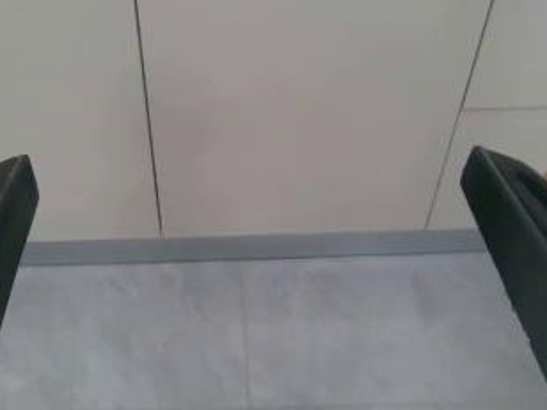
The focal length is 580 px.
Assess if the point at (142, 109) is at a larger distance from the camera than the point at (530, 132). -> no
The point at (198, 284) or the point at (544, 55): which one is farther away from the camera? -> the point at (198, 284)
How much distance separates the camera from the point at (281, 336) in centimetres? Write numbers in words. -> ninety-one centimetres
Is the point at (336, 339) in excess of 40 centimetres from the lens? -> yes
camera to the point at (453, 267) distance pls
I need it in centimetres. Write numbers in words. -> one hundred three centimetres
Distance from the point at (198, 284) to the point at (142, 109) in centimetres? Write numbers in words. -> thirty-six centimetres
